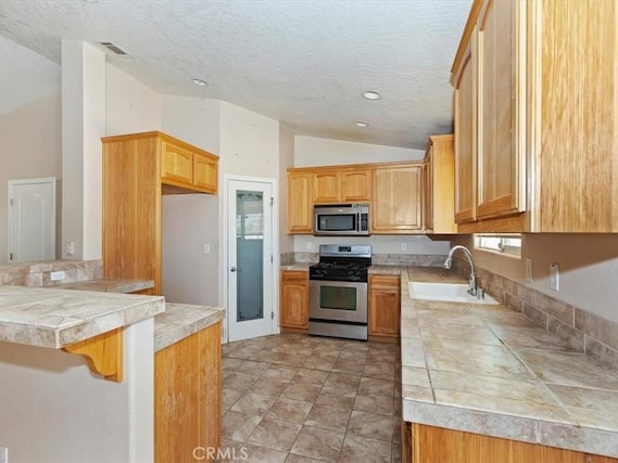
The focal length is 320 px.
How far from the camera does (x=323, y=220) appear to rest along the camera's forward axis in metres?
4.40

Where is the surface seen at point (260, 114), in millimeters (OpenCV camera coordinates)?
(-638, -1513, 4052)

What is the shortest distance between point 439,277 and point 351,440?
6.15ft

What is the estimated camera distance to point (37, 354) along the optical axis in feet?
3.87

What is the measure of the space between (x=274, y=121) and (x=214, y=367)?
11.0 feet

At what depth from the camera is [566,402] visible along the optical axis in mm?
835

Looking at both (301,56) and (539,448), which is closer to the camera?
(539,448)

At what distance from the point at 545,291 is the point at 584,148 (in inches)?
39.4

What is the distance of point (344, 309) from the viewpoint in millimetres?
4038

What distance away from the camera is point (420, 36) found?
184cm

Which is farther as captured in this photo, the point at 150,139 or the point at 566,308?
the point at 150,139

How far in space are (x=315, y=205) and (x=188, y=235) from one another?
5.73 feet

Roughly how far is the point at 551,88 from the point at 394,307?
338 cm

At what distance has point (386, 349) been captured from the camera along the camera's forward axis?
372 centimetres

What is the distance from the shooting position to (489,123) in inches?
42.7

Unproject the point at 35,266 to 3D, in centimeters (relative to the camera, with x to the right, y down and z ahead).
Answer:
(-220, 28, 244)

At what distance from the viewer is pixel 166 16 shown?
7.09ft

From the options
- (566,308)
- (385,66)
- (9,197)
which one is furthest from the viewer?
(9,197)

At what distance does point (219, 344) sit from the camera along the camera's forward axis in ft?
5.66

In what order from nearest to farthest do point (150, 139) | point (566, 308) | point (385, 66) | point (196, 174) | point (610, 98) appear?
point (610, 98), point (566, 308), point (385, 66), point (150, 139), point (196, 174)

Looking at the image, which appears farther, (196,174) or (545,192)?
(196,174)

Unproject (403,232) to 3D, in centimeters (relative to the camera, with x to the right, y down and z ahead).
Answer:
(122, 1, 418)

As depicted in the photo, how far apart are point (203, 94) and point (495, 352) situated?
12.2ft
